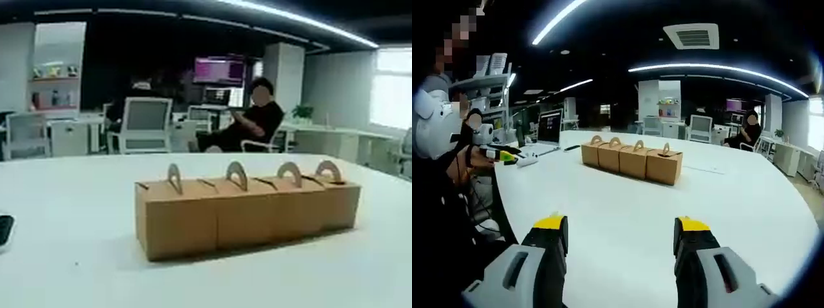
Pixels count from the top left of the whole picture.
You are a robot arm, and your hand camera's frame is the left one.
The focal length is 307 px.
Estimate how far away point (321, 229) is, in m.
0.52
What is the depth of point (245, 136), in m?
2.76
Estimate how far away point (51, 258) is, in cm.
35.6
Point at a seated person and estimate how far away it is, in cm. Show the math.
Location: (249, 116)
Edge pixels: (232, 114), (264, 144)
Apparent size = √((264 − 232)² + (144 − 114)²) = 44 px
True size ≈ 39.7 cm
Distance = focal length × true size ÷ apparent size = 307 × 39.7 ÷ 44 = 277.0 cm
